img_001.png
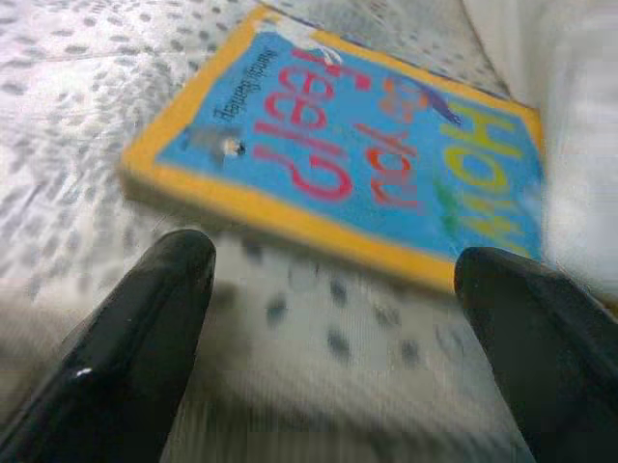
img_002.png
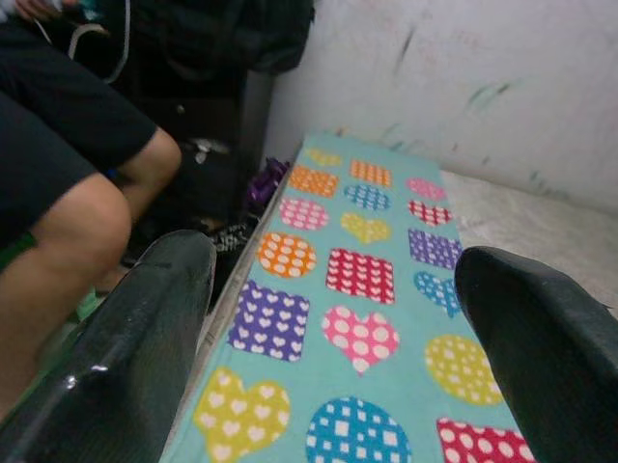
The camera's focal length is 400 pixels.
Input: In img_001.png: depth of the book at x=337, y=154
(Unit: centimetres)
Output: 15.6
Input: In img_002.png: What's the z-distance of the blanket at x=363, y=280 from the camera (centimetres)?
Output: 76.4
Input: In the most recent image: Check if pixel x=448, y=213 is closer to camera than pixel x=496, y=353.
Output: No
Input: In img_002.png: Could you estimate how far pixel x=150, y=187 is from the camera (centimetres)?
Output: 90.6
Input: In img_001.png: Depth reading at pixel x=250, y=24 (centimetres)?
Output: 21.3
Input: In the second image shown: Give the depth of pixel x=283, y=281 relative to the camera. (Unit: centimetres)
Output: 71.2
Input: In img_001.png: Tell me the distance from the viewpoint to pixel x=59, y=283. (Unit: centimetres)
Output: 10.2
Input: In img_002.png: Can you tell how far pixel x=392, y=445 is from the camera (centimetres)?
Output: 50.0
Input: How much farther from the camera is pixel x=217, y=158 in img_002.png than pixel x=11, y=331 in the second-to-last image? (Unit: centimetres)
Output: 102.5
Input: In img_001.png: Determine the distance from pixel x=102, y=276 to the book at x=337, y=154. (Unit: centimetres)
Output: 9.4
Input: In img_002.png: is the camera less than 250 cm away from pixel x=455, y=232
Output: Yes
